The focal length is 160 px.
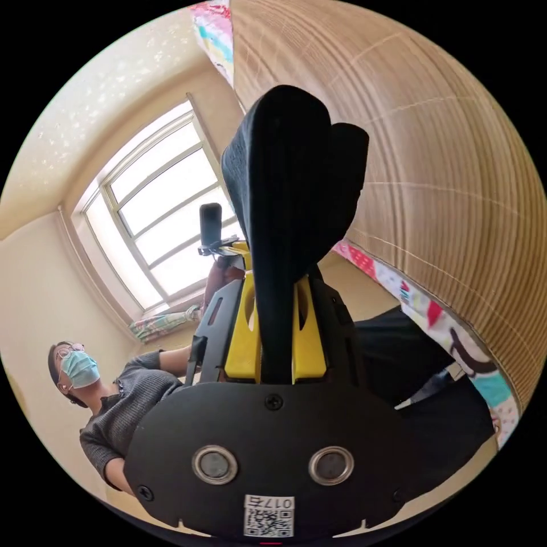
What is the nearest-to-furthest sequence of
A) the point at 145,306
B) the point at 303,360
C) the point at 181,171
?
the point at 303,360 < the point at 181,171 < the point at 145,306

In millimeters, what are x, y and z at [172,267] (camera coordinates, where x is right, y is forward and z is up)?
(-1061, 1450, 133)

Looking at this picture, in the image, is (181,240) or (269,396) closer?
(269,396)

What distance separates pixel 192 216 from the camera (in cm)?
126.1

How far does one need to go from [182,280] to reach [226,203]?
0.904m

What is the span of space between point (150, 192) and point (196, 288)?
3.450 feet

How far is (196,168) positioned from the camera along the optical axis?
106.7 cm

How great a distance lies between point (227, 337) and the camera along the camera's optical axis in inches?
2.89

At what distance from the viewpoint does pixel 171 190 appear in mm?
1123

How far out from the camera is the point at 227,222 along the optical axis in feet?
4.333

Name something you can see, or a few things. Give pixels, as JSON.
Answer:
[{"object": "black pants", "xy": [290, 171]}, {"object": "person", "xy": [102, 394]}, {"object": "window", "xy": [165, 211]}]

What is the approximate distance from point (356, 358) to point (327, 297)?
0.040m

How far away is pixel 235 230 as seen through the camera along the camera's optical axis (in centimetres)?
136.9

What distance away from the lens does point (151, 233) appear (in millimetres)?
1271

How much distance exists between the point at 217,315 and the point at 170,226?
1.613m

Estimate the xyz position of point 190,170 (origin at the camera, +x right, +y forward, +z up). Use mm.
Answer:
(-724, 1064, 935)

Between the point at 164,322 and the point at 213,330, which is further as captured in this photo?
the point at 164,322

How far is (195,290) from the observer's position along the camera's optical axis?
153.5cm
